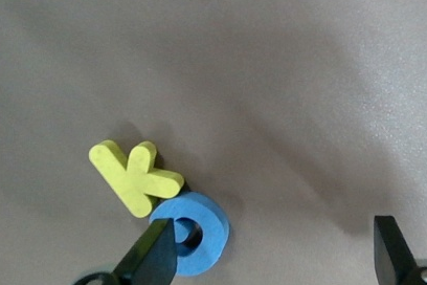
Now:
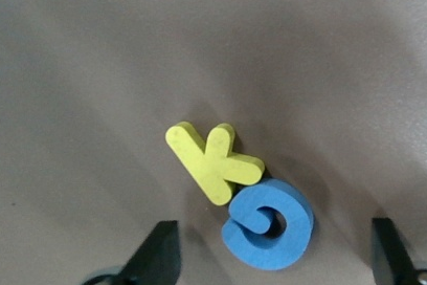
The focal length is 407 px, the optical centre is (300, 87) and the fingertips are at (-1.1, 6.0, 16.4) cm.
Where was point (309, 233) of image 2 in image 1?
[224, 240]
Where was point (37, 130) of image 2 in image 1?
out of view
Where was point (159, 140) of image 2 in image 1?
[83, 158]
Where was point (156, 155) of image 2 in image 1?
[80, 171]
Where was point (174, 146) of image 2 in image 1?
[97, 163]
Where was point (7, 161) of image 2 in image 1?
out of view
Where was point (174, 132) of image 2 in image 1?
[97, 151]
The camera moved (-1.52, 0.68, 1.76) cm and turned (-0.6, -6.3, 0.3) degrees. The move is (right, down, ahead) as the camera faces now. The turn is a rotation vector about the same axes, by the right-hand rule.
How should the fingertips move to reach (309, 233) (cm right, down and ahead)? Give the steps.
In image 1: (224, 240)
Lens distortion: small
With the camera's turn undone = (224, 240) rotated by (0.6, 6.3, -0.3) degrees = (271, 233)
Parallax in x = 271 − 309 = -38 px
Pixels from centre = 271 − 300 = -29 px
Depth = (focal length × move right − pixels from centre × move ahead) ÷ parallax = (407 × (-1.52) − (-29) × 1.76) ÷ (-38) = (-618.64 − (-51.04)) ÷ (-38) = -567.6 ÷ (-38) = 14.9 cm
Right of the camera = (x − centre x) × depth ÷ focal length = (309 − 300) × 14.9 ÷ 407 = 0.3 cm
Down from the camera = (y − centre y) × depth ÷ focal length = (233 − 87) × 14.9 ÷ 407 = 5.3 cm
From the fingertips = (right, down, depth) − fingertips = (0.3, 5.3, 14.9) − (-1.1, 6.0, 16.4) = (1.4, -0.7, -1.5) cm
Would closing now pinch that exact spot? yes
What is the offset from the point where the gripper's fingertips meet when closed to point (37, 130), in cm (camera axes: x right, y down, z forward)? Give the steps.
In image 1: out of view, so can't triangulate
Depth by eye ≈ 15.6 cm
Right of the camera = (x − centre x) × depth ÷ focal length = (37 − 300) × 15.6 ÷ 407 = -10.1 cm
Down from the camera = (y − centre y) × depth ÷ focal length = (130 − 87) × 15.6 ÷ 407 = 1.6 cm
From the fingertips = (right, down, depth) − fingertips = (-10.1, 1.6, 15.6) − (-1.1, 6.0, 16.4) = (-9.0, -4.4, -0.8) cm
Would closing now pinch that exact spot? no
